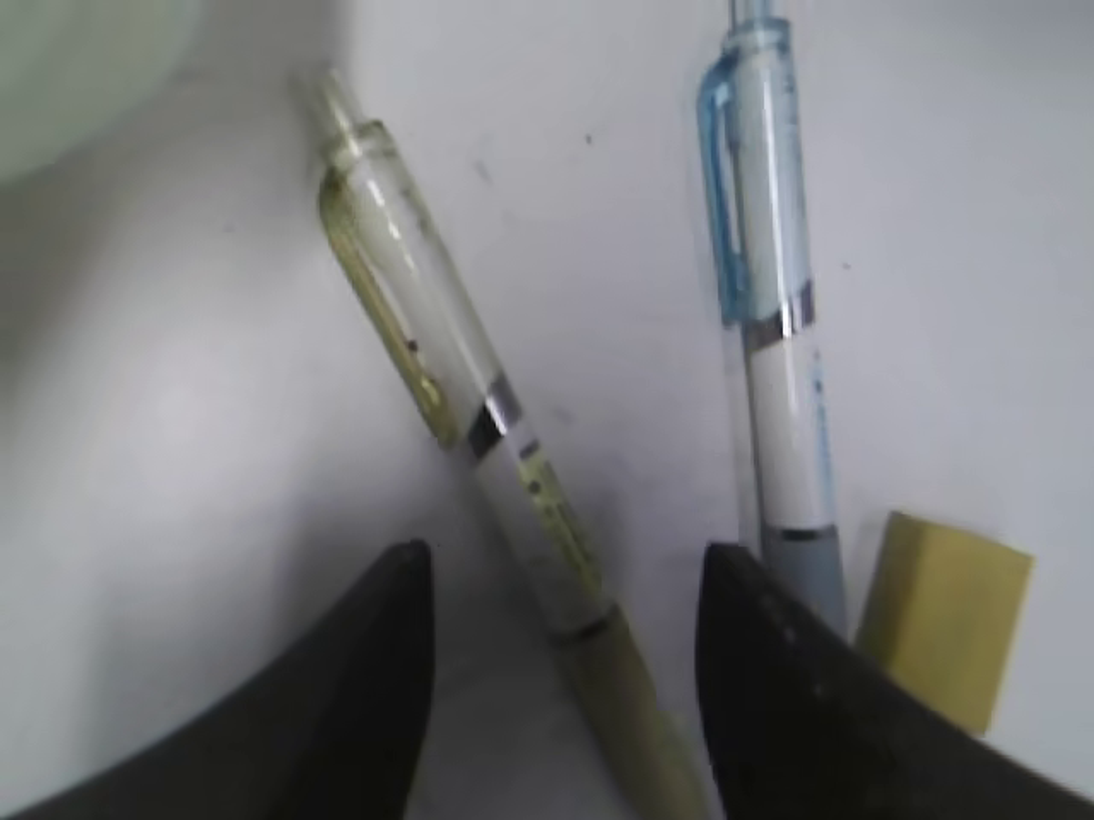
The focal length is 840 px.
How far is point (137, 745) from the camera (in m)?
0.13
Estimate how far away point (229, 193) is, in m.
0.13
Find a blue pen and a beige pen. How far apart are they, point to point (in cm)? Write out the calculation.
Blue pen: at (773, 366), depth ≈ 14.9 cm
Beige pen: at (498, 463), depth ≈ 13.7 cm
Difference across the image ≈ 5.1 cm
Depth difference = 14.9 - 13.7 = 1.2 cm
Distance = √(difference across the image² + depth difference²) = √(5.1² + 1.2²) = 5.2 cm
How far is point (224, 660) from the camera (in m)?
0.13
